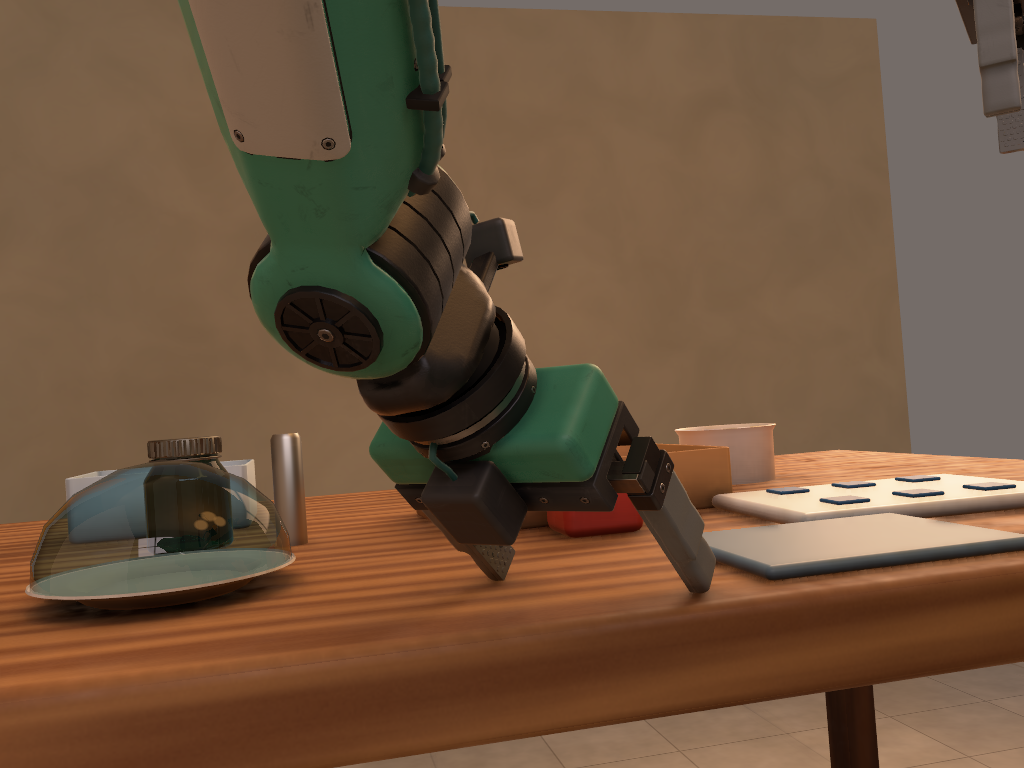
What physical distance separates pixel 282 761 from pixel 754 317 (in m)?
4.05

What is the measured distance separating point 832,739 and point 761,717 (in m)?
1.52

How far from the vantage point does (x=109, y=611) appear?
50.4cm

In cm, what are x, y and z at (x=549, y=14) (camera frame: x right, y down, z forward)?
(16.6, -163.6, 405.7)

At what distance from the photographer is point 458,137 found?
3.94 metres

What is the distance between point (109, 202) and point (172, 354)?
64.7 centimetres

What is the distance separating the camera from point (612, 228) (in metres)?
4.08

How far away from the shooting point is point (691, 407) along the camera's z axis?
13.553 feet

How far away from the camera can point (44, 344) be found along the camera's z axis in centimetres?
355.1

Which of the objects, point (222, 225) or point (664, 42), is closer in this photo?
point (222, 225)

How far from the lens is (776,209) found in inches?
167.84

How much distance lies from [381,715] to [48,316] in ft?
11.95

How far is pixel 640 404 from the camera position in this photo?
160.56 inches

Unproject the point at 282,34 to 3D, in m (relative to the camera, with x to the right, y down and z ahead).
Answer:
(-0.062, -0.095, 0.248)

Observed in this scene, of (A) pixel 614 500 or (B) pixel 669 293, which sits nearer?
(A) pixel 614 500

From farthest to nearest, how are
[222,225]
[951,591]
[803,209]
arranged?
[803,209]
[222,225]
[951,591]

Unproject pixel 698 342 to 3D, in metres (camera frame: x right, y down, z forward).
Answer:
(0.845, -0.188, 4.151)

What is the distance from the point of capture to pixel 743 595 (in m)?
0.43

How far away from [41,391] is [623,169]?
258.3 centimetres

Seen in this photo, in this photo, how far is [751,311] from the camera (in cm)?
421.5

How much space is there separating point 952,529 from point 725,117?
3989 mm

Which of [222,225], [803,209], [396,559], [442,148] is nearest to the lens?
[442,148]
